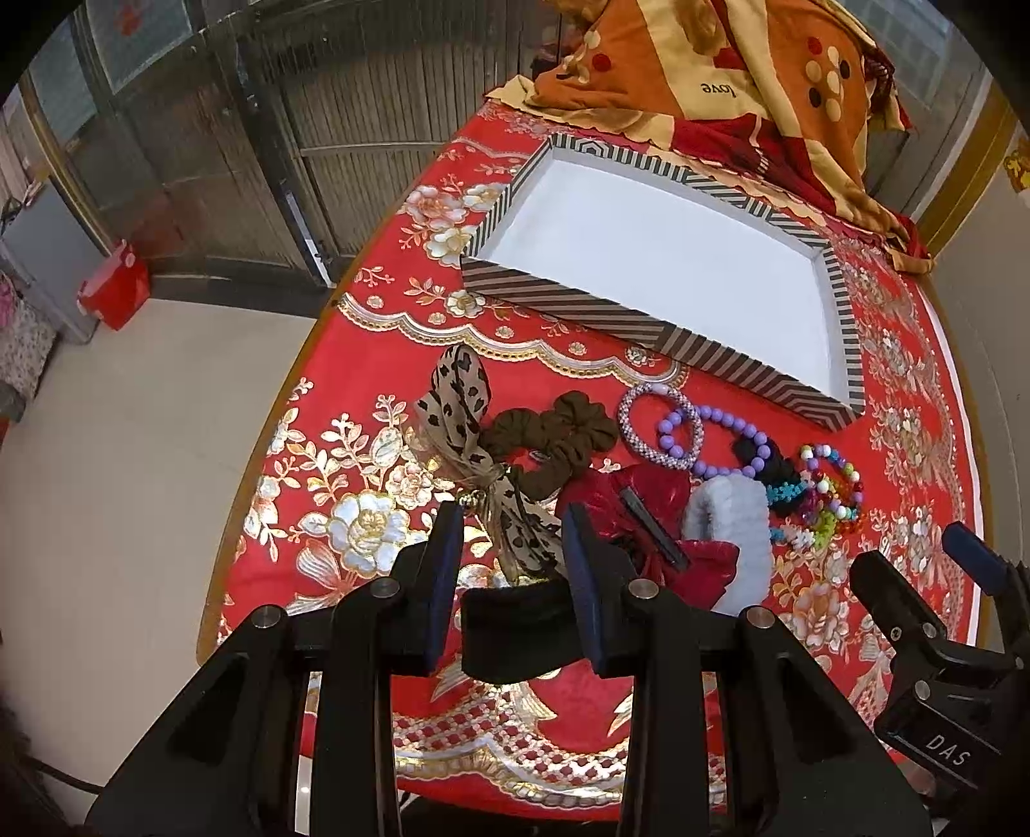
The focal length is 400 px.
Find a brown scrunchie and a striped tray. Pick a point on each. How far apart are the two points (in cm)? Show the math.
Brown scrunchie: at (577, 428), depth ~ 23.0 cm
Striped tray: at (484, 277), depth ~ 26.5 cm
Difference in the image plane ~ 11.9 cm
Depth difference = 26.5 - 23.0 = 3.5 cm
Total distance = sqrt(difference in the image plane**2 + depth difference**2) = sqrt(11.9**2 + 3.5**2) = 12.4 cm
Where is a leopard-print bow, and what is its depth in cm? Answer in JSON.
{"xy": [527, 536], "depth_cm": 20.6}
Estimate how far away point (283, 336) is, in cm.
125.3
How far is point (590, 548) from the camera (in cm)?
9.4
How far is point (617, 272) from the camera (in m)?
0.297
